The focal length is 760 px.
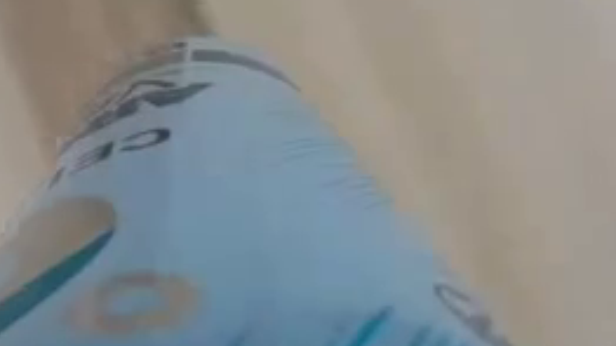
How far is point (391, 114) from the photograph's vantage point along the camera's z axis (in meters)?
0.306

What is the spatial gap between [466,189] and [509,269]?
1.31 inches

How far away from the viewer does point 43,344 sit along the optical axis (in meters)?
0.059

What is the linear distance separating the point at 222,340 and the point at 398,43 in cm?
26.5

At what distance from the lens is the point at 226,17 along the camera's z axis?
0.296 m

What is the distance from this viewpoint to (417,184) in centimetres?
30.3

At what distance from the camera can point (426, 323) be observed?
0.067 meters

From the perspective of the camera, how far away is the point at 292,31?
30.2 centimetres

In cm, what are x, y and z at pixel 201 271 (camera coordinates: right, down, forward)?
(-0.9, 0.9, 6.5)

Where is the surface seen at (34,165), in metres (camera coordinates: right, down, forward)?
(-0.115, -0.004, 0.307)

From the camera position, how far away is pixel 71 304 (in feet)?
0.205

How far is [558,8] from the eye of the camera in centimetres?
33.4

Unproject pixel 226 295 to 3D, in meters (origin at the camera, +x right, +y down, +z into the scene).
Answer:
(-0.007, 0.010, 0.063)

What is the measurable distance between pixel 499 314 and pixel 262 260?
9.76 inches

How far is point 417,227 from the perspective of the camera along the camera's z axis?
299 millimetres
